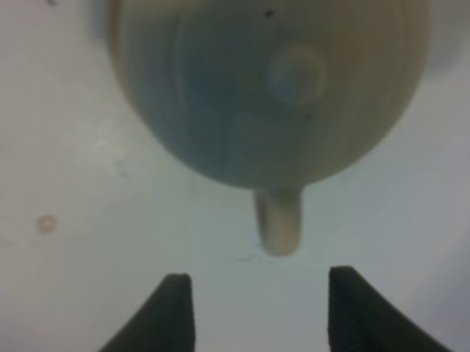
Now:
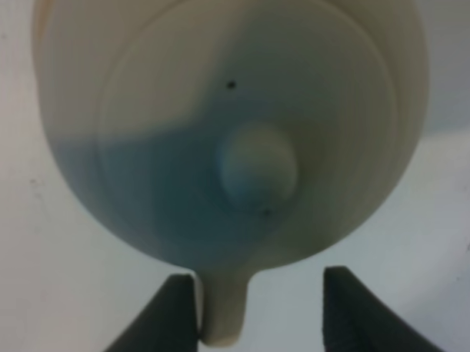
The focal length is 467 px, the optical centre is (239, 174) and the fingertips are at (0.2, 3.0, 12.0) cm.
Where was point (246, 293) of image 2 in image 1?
[300, 205]
